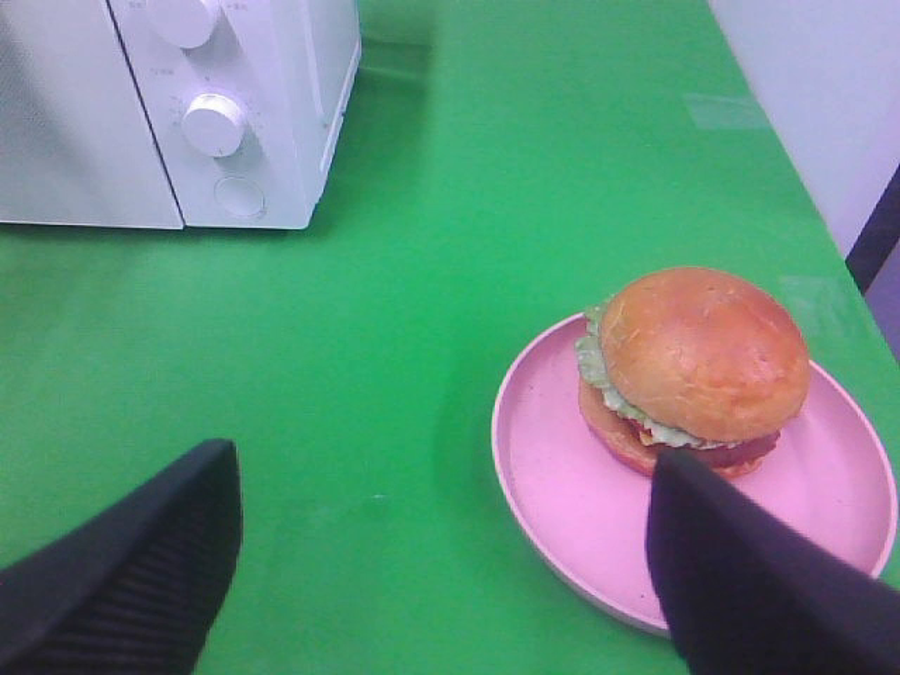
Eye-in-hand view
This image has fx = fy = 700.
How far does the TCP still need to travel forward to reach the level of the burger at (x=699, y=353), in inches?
~8.2 in
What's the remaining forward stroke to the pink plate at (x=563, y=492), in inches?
~8.5 in
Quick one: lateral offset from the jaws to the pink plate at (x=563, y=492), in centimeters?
right: 6.5 cm
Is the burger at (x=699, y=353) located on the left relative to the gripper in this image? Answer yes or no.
no
